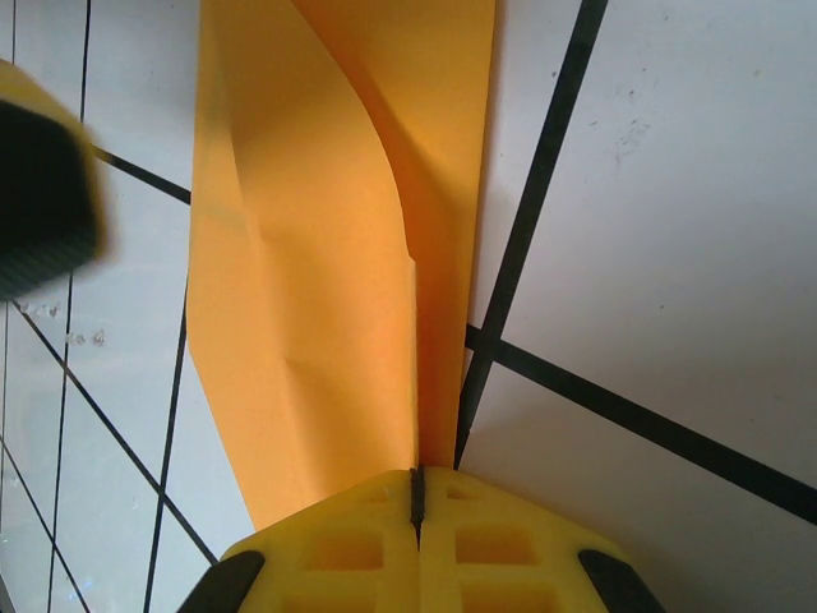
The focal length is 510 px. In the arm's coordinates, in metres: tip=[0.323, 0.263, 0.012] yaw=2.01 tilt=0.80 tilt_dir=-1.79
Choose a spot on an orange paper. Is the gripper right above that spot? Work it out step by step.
Orange paper: at (321, 256)
Going straight down, the gripper lands at: (429, 493)
Gap right in the picture: about -0.019 m
Gap up in the picture: about 0.046 m
Picture right, in the arm's axes = (cos(yaw), sin(yaw)) = (cos(2.01), sin(2.01)) = (-0.425, 0.905)
Picture up, in the arm's axes = (-sin(yaw), cos(yaw)) = (-0.905, -0.425)
Move = gap right * picture right + gap up * picture up = -0.019 * (-0.425, 0.905) + 0.046 * (-0.905, -0.425) = (-0.034, -0.037) m
New position = tip + move = (0.323, 0.263) + (-0.034, -0.037) = (0.289, 0.226) m
Distance to move = sqrt((-0.034)^2 + (-0.037)^2) = 0.050 m
Lined up (within 0.02 m)? 0.050 >= 0.02, so no
